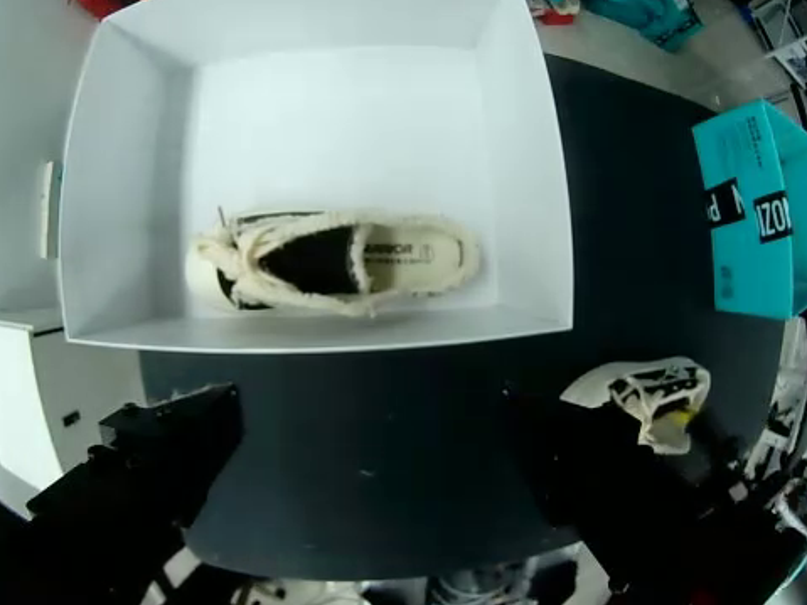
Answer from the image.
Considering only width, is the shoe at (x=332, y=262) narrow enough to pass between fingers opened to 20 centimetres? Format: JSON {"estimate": true}
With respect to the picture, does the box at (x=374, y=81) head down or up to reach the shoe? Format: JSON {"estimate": "down"}
